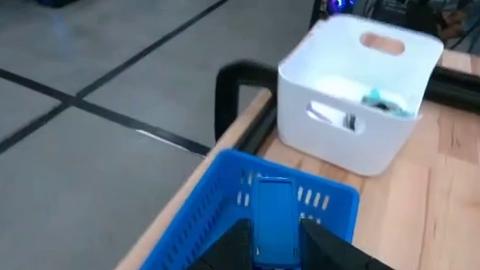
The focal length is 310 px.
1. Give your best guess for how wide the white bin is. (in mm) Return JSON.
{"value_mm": 146}
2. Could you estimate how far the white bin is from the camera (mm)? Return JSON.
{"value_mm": 431}
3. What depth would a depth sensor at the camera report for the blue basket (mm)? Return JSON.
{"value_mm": 257}
